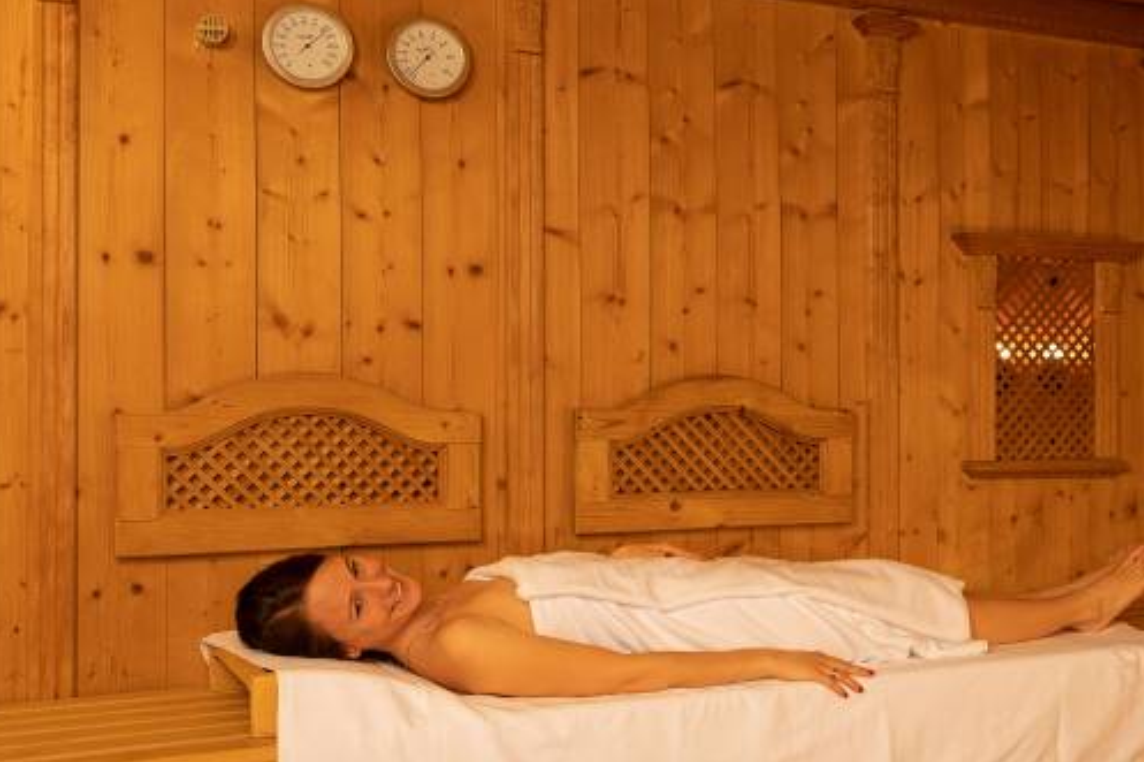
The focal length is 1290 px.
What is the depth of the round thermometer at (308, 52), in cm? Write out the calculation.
Edge pixels: (261, 47), (355, 47)
True span ≈ 23.6 cm
Apparent span = 355 − 261 = 94 px
Depth = focal length × true span ÷ apparent span = 1290 × 23.6 ÷ 94 = 323.9 cm
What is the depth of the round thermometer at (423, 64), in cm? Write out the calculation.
Edge pixels: (386, 58), (471, 58)
True span ≈ 22.2 cm
Apparent span = 471 − 386 = 85 px
Depth = focal length × true span ÷ apparent span = 1290 × 22.2 ÷ 85 = 336.9 cm
